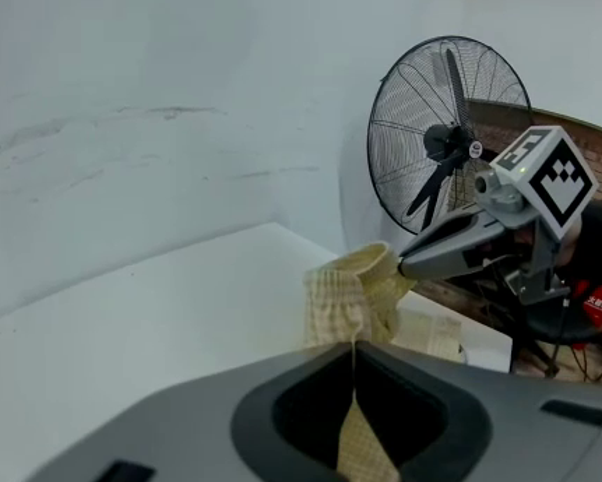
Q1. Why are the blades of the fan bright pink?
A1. They aren't pink; they're black.

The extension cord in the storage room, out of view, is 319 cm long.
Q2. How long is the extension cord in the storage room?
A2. 319 cm

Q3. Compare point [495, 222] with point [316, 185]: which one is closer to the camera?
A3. Point [495, 222]

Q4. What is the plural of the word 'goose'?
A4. Geese

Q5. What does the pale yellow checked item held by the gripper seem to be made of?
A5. It seems to be made of soft woven fabric.

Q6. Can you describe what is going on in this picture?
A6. A gripper with a patterned marker cube on it is holding a piece of cloth over a white table. Part of another gripper fills the bottom of the view. A wall with smudges is on the left, and a large fan stands in the background.

